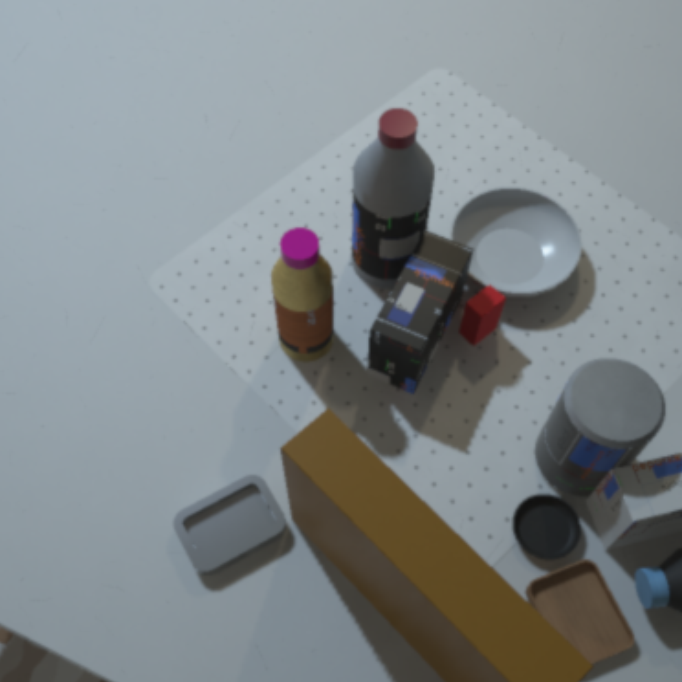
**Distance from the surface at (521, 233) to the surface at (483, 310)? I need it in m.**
0.14

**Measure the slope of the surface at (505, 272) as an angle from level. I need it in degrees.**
1

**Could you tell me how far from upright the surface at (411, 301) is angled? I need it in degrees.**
90

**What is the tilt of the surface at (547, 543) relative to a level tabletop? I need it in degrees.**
1

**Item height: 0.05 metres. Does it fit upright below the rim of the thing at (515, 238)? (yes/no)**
no

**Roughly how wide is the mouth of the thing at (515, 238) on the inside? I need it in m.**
0.12

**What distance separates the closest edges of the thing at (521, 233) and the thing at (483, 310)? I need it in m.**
0.01

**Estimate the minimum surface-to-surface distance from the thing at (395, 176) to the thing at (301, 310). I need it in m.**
0.06

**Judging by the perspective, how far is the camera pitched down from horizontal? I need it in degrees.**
60

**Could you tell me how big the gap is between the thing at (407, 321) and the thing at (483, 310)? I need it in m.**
0.01

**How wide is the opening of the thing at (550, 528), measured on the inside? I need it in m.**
0.05

